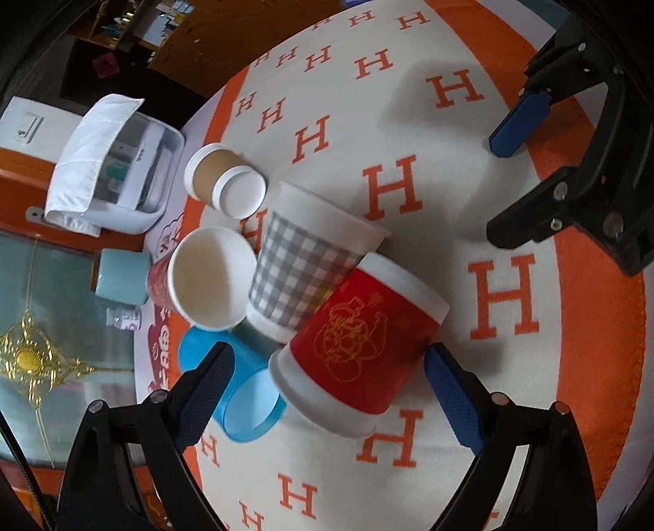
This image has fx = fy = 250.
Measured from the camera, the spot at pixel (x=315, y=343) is 5 in away.
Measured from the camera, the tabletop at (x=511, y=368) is 5 in away.
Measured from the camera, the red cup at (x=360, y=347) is 5 in away.
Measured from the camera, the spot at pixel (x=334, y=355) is 5 in away.
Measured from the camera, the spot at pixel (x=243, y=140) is 13 in away.
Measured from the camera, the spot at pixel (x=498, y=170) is 5 in away.
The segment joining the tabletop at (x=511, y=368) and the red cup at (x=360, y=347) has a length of 4 in.
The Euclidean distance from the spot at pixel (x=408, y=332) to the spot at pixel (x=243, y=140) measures 14 in.
